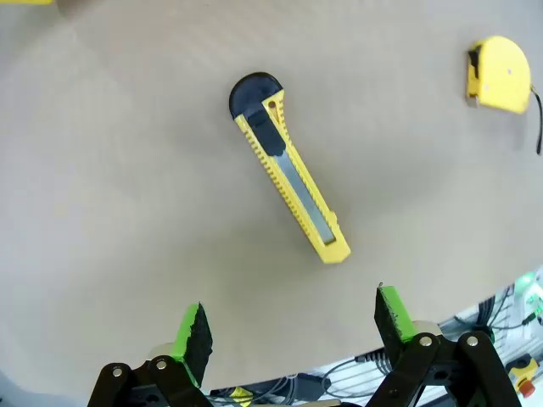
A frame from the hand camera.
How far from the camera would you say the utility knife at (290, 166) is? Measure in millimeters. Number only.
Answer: 202
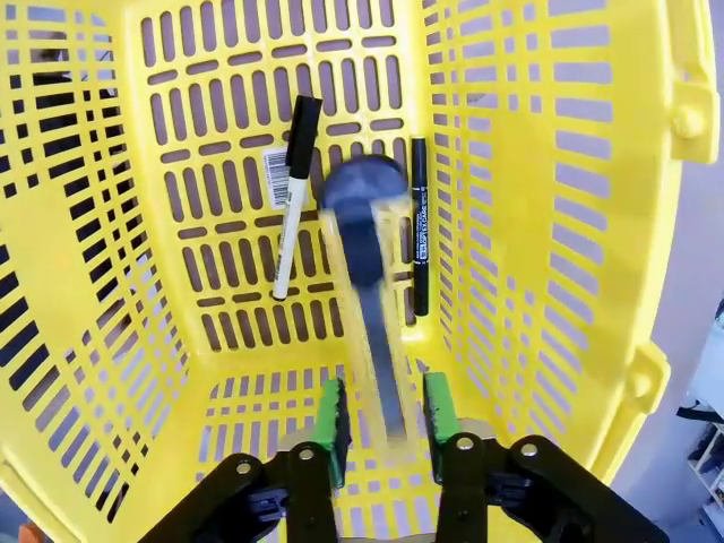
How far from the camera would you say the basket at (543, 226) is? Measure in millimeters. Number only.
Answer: 152
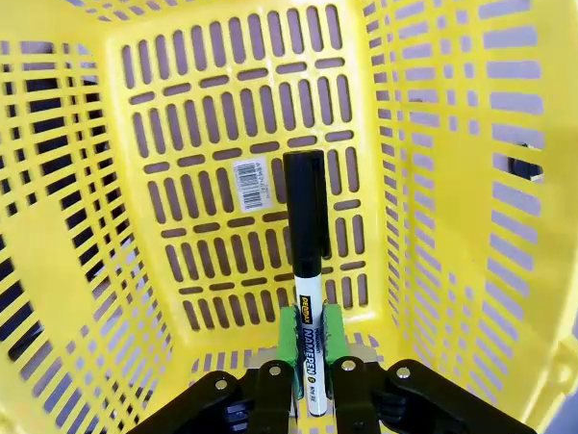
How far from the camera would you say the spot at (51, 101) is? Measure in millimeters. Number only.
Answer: 163
